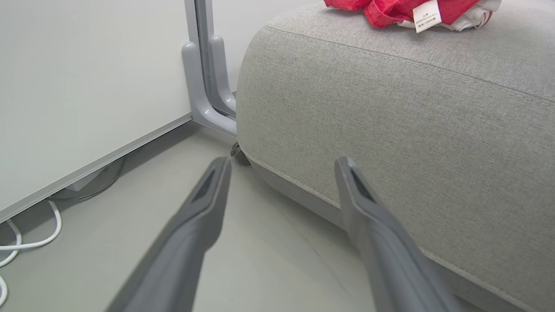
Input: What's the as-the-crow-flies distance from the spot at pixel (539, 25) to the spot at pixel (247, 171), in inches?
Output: About 21.2 inches.
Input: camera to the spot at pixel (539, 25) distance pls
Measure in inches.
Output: About 11.3 inches.
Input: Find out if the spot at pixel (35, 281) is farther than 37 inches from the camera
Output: No.
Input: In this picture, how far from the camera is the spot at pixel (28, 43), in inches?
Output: About 14.6 inches.
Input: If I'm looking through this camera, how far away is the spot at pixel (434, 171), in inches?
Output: About 11.0 inches.
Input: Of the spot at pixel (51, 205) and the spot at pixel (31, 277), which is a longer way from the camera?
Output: The spot at pixel (51, 205).
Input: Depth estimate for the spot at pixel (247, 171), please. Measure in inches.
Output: About 24.6 inches.
